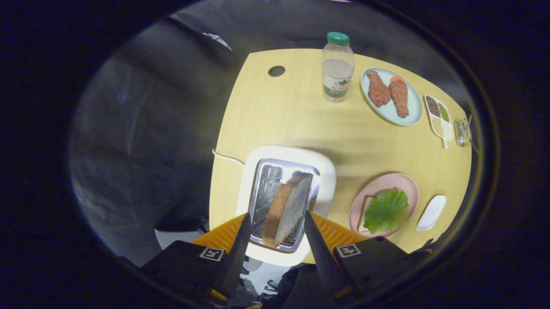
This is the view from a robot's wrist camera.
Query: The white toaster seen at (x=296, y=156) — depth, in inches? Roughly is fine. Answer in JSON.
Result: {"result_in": 7}
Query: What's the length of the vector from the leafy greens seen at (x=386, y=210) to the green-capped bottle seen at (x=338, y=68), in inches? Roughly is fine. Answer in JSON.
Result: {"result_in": 14}
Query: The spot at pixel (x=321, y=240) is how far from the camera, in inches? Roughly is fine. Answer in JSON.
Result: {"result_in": 3}
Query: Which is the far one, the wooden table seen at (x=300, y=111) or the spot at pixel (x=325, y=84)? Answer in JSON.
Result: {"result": "wooden table seen at (x=300, y=111)"}
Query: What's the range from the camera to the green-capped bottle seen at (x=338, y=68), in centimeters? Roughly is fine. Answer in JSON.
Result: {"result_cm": 17}
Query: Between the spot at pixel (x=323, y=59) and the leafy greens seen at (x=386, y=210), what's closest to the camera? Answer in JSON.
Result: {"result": "spot at pixel (x=323, y=59)"}
